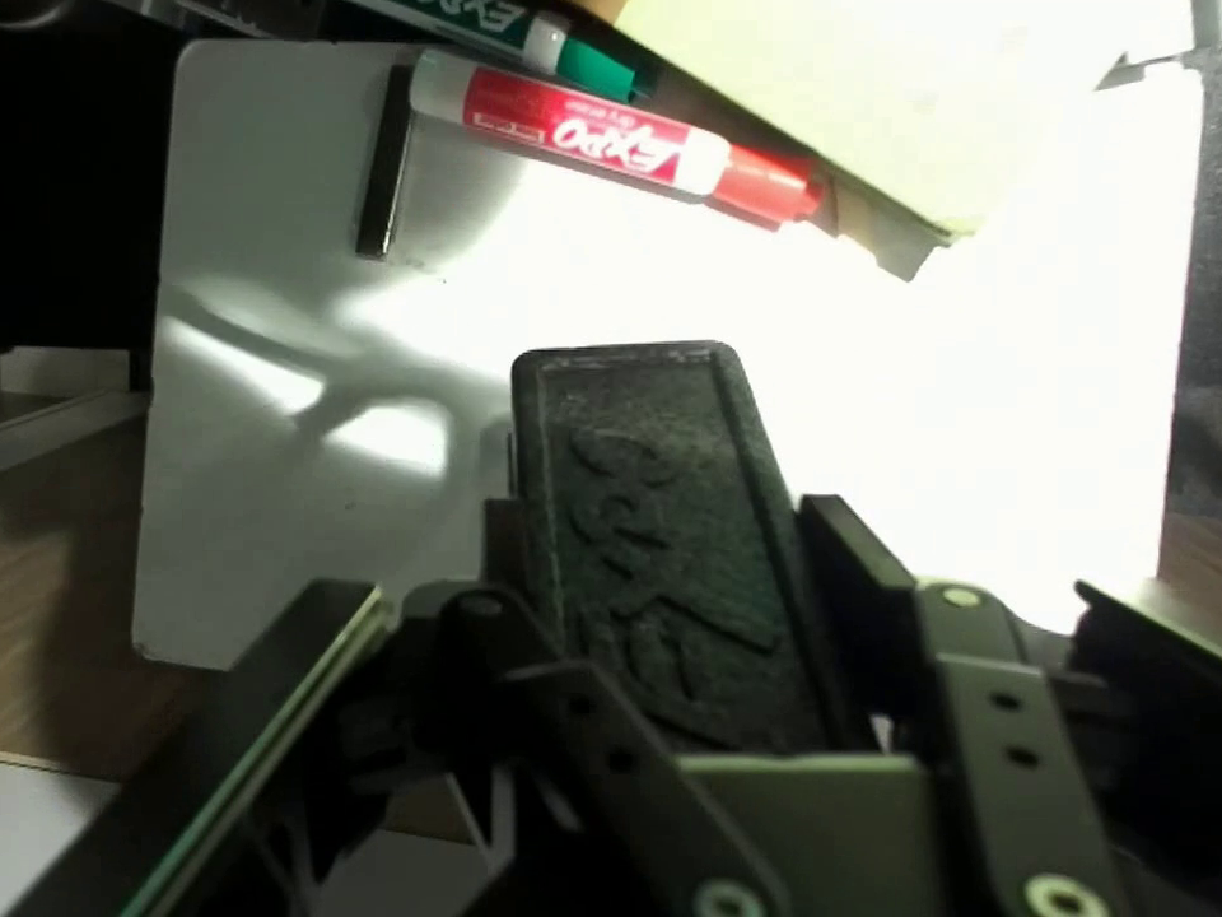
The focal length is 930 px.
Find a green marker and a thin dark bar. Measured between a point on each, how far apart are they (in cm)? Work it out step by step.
Green marker: pixel (596, 63), depth ≈ 28.4 cm
Thin dark bar: pixel (385, 167), depth ≈ 29.8 cm
Offset across the image ≈ 7.1 cm
Depth offset = 29.8 − 28.4 = 1.4 cm
Total distance = √(offset across the image² + depth offset²) = √(7.1² + 1.4²) = 7.2 cm
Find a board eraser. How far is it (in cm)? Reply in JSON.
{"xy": [653, 470], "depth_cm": 16.5}
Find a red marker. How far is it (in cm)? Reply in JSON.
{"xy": [573, 127], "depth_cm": 27.9}
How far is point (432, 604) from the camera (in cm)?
13.2
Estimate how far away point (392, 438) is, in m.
0.296
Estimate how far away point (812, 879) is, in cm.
8.2
